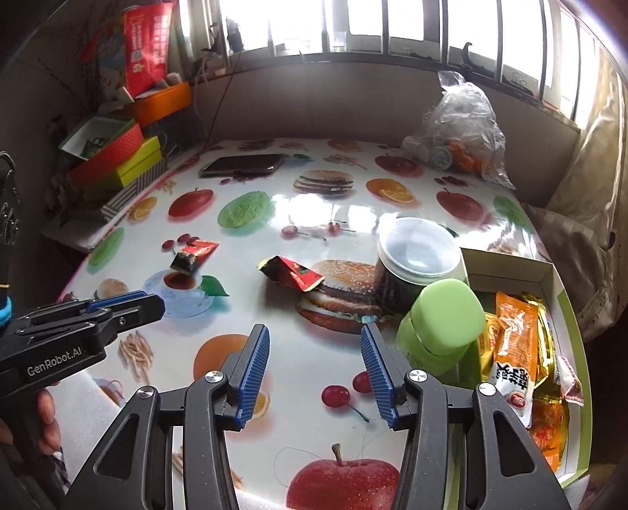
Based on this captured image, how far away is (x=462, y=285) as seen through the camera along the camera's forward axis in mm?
144

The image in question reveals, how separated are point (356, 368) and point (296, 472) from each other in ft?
0.312

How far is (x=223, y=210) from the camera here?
33.4 cm

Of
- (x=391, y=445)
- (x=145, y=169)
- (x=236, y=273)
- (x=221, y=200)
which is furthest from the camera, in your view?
(x=145, y=169)

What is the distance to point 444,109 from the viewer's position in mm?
321

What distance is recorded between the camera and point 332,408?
156 mm

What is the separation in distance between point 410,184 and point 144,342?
0.429 meters

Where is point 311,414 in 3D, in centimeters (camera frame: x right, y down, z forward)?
(-0.1, 10.8, 15.4)

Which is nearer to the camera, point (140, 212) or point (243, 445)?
point (243, 445)

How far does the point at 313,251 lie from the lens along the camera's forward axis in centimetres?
26.5

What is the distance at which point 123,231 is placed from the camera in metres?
0.329

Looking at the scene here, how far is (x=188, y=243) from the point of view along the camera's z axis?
0.290 meters

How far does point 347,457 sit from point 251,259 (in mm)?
216

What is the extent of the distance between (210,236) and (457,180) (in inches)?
17.05

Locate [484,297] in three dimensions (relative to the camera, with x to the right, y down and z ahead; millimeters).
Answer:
(177, 31, 202)

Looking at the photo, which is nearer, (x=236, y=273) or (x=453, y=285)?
(x=453, y=285)

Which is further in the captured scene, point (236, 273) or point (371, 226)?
point (371, 226)

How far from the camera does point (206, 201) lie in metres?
0.357

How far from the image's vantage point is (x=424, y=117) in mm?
382

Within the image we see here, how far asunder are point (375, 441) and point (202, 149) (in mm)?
707

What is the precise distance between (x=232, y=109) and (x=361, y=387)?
26.87 inches

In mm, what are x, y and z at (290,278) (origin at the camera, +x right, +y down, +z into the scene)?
(-21, 11, 219)

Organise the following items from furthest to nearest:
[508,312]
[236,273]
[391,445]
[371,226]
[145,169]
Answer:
[145,169] → [371,226] → [236,273] → [508,312] → [391,445]
